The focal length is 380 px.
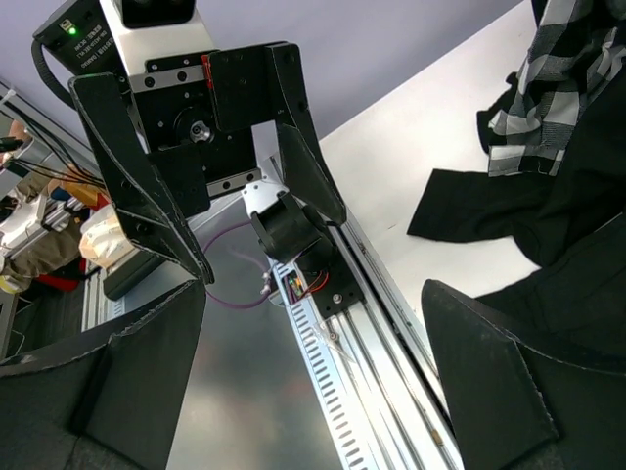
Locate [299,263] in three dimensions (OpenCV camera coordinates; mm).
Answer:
(-26, 37, 573)

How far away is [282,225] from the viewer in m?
0.499

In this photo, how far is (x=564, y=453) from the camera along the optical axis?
6.8cm

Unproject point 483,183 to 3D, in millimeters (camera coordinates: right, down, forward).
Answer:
(239, -80, 547)

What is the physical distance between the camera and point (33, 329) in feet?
8.160

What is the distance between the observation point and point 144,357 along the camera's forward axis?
0.098 metres

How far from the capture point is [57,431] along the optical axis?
6.6cm

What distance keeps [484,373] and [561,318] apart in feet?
1.284

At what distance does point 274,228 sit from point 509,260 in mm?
302

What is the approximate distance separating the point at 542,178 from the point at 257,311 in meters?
0.458

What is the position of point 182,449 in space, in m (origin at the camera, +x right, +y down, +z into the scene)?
(-0.197, 0.309, 0.556)

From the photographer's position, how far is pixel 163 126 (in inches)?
9.62

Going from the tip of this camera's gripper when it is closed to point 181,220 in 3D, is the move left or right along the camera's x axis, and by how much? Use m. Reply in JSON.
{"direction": "left", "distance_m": 0.071}

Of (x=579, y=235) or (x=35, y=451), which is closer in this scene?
(x=35, y=451)

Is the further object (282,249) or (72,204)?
(72,204)

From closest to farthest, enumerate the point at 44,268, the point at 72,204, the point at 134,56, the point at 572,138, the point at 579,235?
the point at 134,56, the point at 572,138, the point at 579,235, the point at 72,204, the point at 44,268

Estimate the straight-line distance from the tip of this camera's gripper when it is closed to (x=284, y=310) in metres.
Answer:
0.465

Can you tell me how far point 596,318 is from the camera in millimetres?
392

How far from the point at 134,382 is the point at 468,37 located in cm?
88.8

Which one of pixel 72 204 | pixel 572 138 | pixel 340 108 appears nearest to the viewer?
pixel 572 138

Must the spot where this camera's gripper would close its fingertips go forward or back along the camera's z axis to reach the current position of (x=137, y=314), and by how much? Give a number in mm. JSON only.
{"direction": "back", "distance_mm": 42}

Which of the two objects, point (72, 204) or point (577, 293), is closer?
point (577, 293)

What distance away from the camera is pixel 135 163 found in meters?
0.205

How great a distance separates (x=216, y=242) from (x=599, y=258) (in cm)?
61.8

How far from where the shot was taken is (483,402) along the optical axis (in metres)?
0.097

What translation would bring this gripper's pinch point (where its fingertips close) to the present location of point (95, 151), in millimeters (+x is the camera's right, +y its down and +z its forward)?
(-119, -67, 58)

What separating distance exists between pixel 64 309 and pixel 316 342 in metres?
2.512
